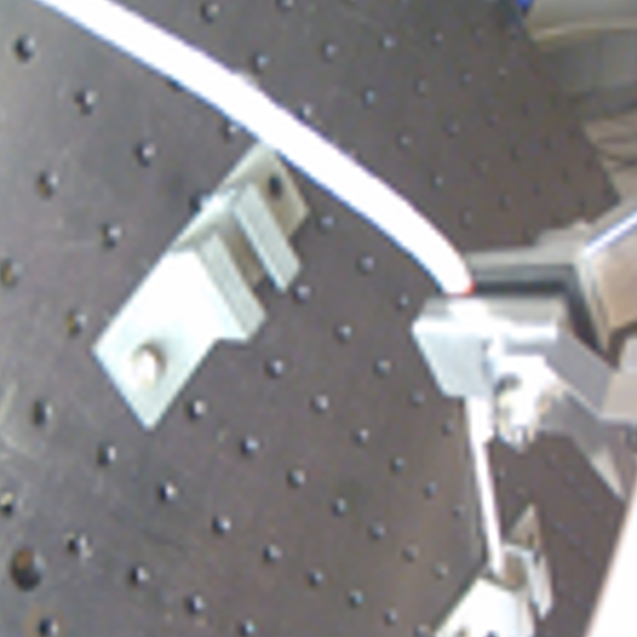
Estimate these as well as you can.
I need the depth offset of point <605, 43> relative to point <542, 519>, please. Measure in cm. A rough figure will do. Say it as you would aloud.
Fifty-one centimetres
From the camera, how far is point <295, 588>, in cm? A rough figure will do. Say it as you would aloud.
Twenty-four centimetres
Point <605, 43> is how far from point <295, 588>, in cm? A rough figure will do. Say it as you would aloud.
Eighty-eight centimetres
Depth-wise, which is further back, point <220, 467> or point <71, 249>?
Point <220, 467>
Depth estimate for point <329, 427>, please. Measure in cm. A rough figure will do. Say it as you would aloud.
Twenty-five centimetres
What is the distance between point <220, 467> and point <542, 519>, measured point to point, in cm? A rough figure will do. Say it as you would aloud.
Twenty-two centimetres
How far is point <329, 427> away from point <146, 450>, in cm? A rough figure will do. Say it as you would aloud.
Eight centimetres
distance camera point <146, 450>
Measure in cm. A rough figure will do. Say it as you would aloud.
Twenty centimetres
